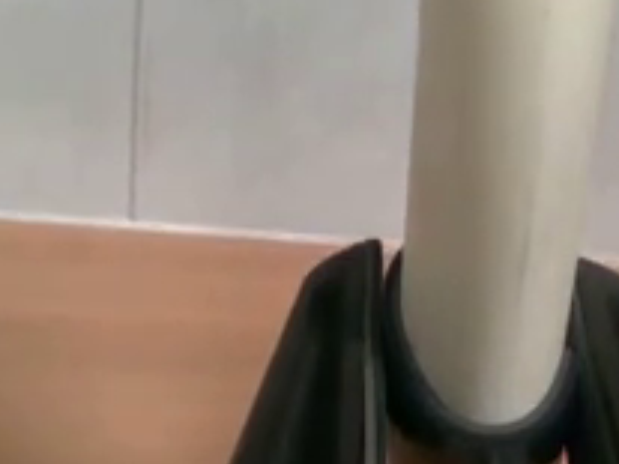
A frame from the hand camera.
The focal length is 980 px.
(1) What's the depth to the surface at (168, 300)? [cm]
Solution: 63.3
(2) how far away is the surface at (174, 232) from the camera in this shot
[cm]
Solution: 69.4
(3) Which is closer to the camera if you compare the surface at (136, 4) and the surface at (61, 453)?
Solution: surface at (61, 453)
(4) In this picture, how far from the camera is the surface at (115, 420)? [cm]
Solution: 55.1
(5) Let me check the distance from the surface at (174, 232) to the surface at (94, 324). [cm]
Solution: 11.2
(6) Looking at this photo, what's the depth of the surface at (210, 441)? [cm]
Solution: 54.8
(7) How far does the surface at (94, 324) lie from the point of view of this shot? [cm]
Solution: 60.5
